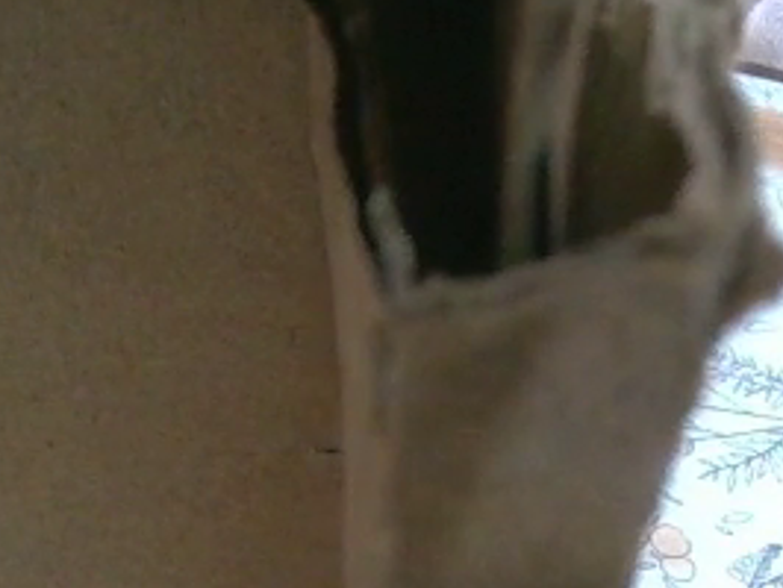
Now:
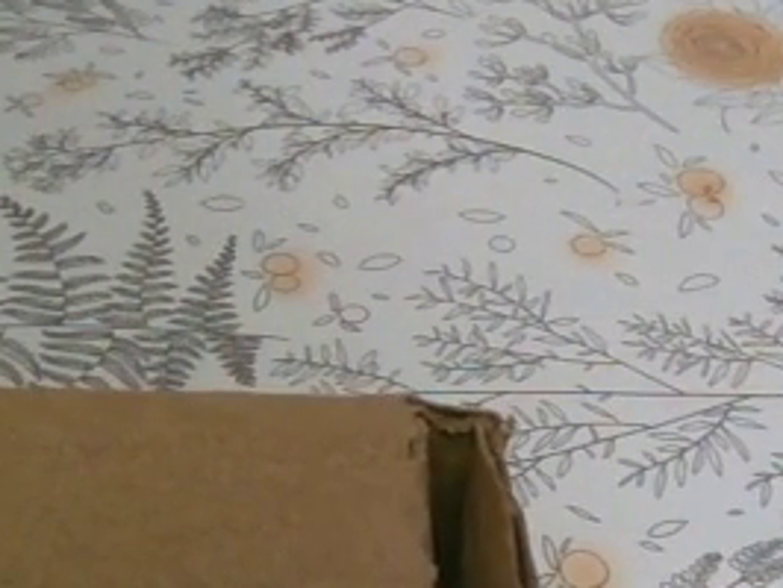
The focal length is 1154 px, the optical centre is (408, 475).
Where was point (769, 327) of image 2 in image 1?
out of view
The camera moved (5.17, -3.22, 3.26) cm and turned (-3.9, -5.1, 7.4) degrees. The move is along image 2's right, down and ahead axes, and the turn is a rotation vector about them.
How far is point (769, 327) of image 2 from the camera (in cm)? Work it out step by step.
In image 1: out of view, so can't triangulate
Depth by eye ~ 28.4 cm
